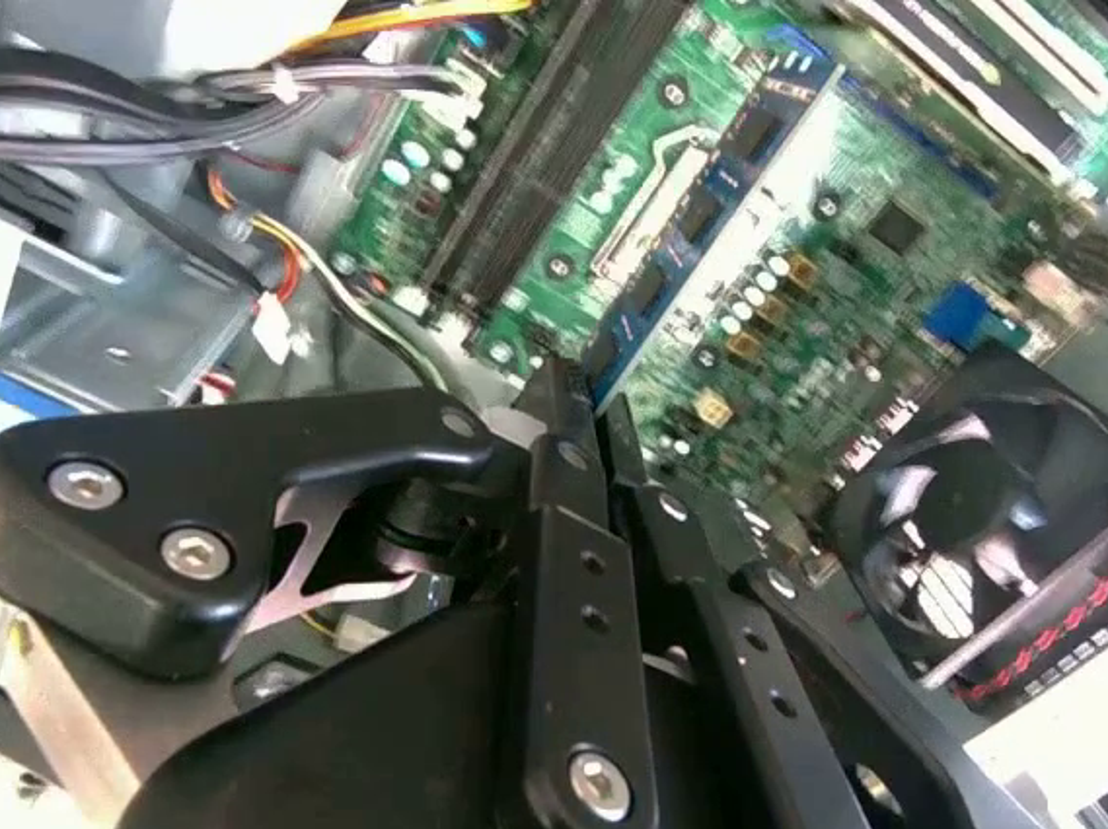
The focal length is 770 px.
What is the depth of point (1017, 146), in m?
0.218
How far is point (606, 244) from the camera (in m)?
0.301
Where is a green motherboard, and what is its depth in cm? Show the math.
Location: (914, 195)
Edges: (333, 260), (1048, 260)
Size in pixels = 1048 - 333 = 715 px
True size ~ 27.5 cm
Distance = focal length * true size / size in pixels = 770 * 27.5 / 715 = 29.6 cm
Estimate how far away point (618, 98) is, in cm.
27.3
